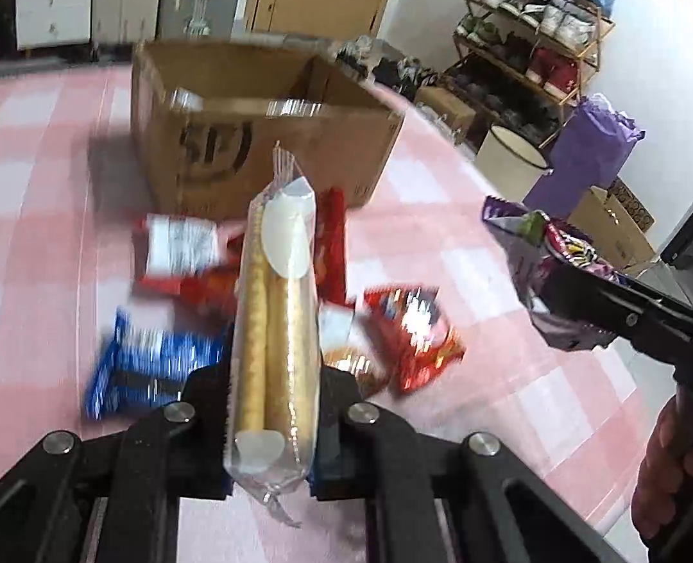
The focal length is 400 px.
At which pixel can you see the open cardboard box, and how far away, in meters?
[264,128], 0.299 meters

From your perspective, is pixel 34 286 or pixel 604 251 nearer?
pixel 34 286

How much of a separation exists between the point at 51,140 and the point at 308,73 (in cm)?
33.7

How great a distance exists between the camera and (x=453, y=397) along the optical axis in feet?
1.070

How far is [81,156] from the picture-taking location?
35.3 cm

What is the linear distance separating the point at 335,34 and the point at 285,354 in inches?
127.01

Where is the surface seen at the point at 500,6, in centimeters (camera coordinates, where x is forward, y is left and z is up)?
(168.0, -94.0, 145.3)

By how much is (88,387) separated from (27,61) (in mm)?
2224

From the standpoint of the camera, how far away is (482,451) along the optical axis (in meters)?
0.075

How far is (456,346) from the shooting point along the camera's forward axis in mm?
286

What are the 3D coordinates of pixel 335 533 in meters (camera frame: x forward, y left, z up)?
(0.220, -0.001, -0.164)

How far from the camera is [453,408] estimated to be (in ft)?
1.041

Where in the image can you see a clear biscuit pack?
[277,320]

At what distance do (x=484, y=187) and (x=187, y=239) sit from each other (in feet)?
1.629

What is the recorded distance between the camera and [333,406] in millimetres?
91

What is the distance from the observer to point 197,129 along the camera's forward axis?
27.4 centimetres

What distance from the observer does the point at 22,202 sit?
28.5cm

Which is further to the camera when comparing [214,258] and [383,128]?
[383,128]

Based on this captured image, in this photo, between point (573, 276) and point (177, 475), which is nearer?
point (177, 475)
